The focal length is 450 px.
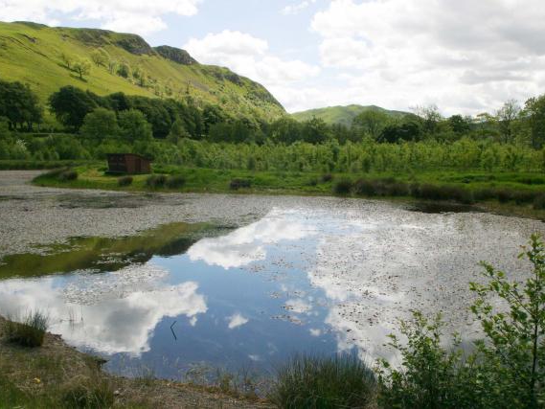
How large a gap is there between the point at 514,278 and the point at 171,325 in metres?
11.9

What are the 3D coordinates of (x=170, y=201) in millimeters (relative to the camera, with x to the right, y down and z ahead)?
(-8554, -240, 37142)

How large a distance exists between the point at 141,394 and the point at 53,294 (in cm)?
766

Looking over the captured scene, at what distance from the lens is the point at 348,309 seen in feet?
42.6

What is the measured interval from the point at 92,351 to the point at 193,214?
2091 centimetres

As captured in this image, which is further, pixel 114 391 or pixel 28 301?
pixel 28 301

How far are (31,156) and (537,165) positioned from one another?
74581 millimetres

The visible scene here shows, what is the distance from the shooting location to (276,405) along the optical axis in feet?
24.6

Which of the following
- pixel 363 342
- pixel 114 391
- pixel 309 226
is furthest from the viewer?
pixel 309 226

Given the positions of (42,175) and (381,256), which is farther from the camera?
(42,175)

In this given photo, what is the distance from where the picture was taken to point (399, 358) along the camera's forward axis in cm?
993

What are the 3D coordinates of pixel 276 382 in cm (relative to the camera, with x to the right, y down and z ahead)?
(7, 325, 814)

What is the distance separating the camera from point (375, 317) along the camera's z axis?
12.3 metres

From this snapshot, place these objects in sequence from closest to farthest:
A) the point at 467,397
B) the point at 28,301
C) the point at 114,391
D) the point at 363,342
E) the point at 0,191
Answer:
the point at 467,397, the point at 114,391, the point at 363,342, the point at 28,301, the point at 0,191

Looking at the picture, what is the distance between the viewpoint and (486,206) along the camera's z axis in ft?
116

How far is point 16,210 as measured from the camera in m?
30.2

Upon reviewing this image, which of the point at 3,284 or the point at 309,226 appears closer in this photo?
the point at 3,284

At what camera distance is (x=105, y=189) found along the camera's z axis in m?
46.1

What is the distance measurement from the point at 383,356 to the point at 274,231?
51.3 ft

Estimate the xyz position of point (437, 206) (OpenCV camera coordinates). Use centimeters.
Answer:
(1347, 16, 3651)

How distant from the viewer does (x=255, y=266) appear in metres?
17.8

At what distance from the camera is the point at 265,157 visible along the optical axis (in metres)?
62.4

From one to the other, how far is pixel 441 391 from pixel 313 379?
2008 mm
